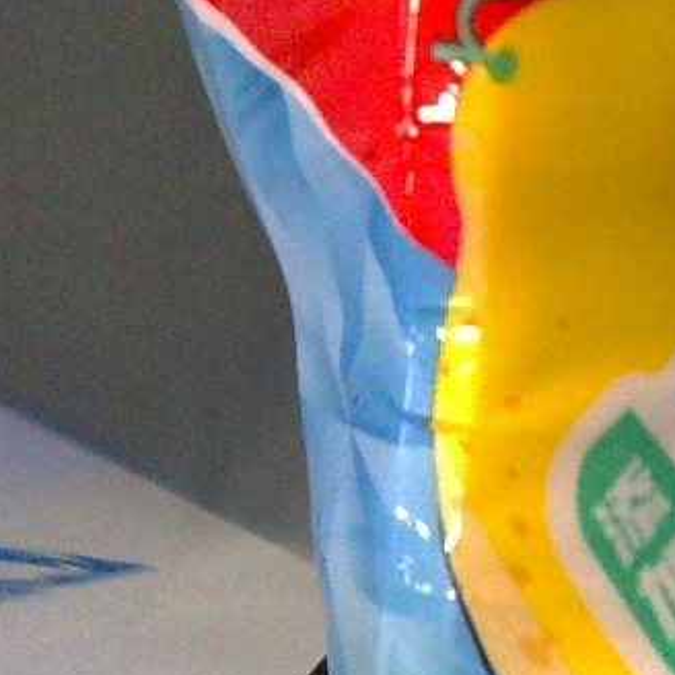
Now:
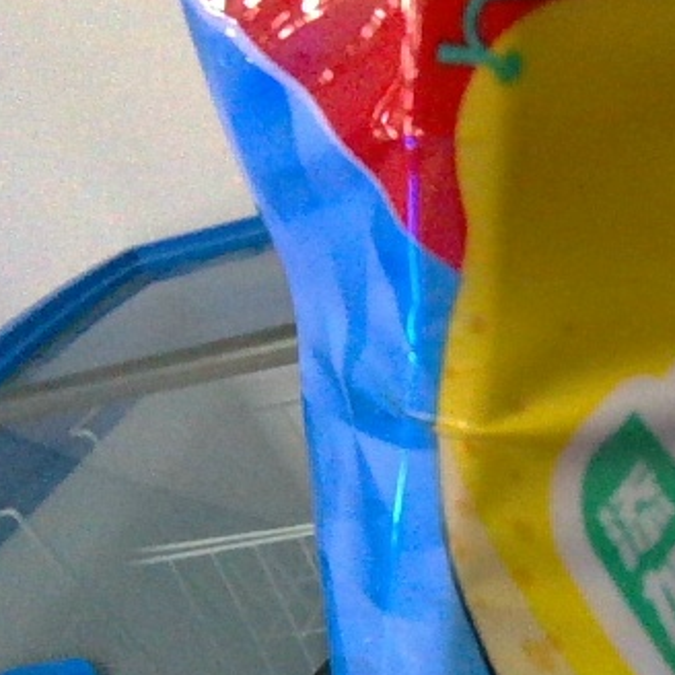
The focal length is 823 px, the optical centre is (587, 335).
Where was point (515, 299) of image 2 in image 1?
moved
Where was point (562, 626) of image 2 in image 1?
moved
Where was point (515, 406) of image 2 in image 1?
moved
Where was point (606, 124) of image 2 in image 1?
moved
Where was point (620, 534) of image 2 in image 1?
moved
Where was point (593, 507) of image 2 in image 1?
moved
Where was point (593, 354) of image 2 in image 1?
moved
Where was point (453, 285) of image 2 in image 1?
moved
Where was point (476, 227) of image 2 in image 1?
moved
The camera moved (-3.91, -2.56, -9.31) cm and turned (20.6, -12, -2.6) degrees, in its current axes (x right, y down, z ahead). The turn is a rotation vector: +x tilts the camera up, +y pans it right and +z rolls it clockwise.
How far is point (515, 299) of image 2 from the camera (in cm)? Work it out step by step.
In image 1: it moved, so can't triangulate
Depth by eye ≈ 6.0 cm
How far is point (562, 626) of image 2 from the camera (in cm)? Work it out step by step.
In image 1: it moved, so can't triangulate
Depth by eye ≈ 6.0 cm
